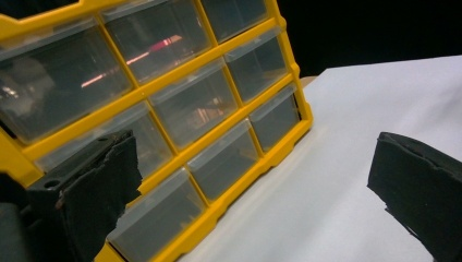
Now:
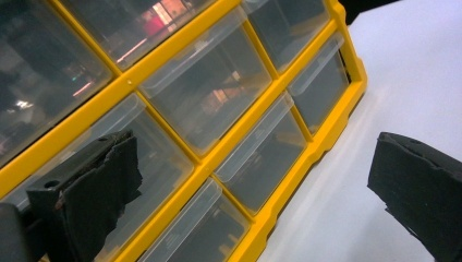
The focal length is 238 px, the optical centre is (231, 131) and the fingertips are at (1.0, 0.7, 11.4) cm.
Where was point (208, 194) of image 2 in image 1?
[179, 176]
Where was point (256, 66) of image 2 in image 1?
[229, 96]
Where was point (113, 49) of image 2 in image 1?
[136, 70]
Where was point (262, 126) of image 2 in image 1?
[225, 138]
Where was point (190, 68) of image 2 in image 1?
[183, 90]
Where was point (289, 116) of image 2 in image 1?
[247, 135]
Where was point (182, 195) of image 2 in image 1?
[161, 174]
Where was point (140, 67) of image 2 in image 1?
[151, 84]
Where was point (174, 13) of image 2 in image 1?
[181, 54]
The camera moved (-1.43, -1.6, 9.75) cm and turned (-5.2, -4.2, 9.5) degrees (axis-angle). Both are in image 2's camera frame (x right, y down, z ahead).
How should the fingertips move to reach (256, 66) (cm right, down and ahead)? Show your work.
Match in image 1: (229, 96)
Lens distortion: small
With the camera's turn undone = (229, 96) rotated by (5.2, 4.2, -9.5) degrees = (239, 73)
Parallax in x = 239 − 256 = -17 px
Pixels from centre = 239 − 231 = 8 px
Depth = (focal length × move right − pixels from centre × move ahead) ÷ parallax = (238 × (-1.43) − 8 × 9.75) ÷ (-17) = (-340.34 − 78) ÷ (-17) = -418.34 ÷ (-17) = 24.6 cm
Right of the camera = (x − centre x) × depth ÷ focal length = (256 − 231) × 24.6 ÷ 238 = 2.6 cm
Down from the camera = (y − centre y) × depth ÷ focal length = (66 − 131) × 24.6 ÷ 238 = -6.7 cm
Offset = (right, down, depth) − fingertips = (2.6, -6.7, 24.6) − (1.0, 0.7, 11.4) = (1.6, -7.4, 13.2) cm
Would the fingertips close on that exact spot? no
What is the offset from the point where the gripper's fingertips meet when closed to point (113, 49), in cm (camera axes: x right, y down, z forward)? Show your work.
Match in image 1: (136, 70)
Lens distortion: small
With the camera's turn undone = (136, 70) rotated by (5.2, 4.2, -9.5) degrees = (143, 64)
Parallax in x = 143 − 113 = 30 px
Pixels from centre = 143 − 231 = -88 px
Depth = (focal length × move right − pixels from centre × move ahead) ÷ parallax = (238 × (-1.43) − (-88) × 9.75) ÷ 30 = (-340.34 − (-858)) ÷ 30 = 517.66 ÷ 30 = 17.3 cm
Right of the camera = (x − centre x) × depth ÷ focal length = (113 − 231) × 17.3 ÷ 238 = -8.6 cm
Down from the camera = (y − centre y) × depth ÷ focal length = (49 − 131) × 17.3 ÷ 238 = -6.0 cm
Offset = (right, down, depth) − fingertips = (-8.6, -6.0, 17.3) − (1.0, 0.7, 11.4) = (-9.6, -6.7, 5.9) cm
Would the fingertips close on that exact spot? no
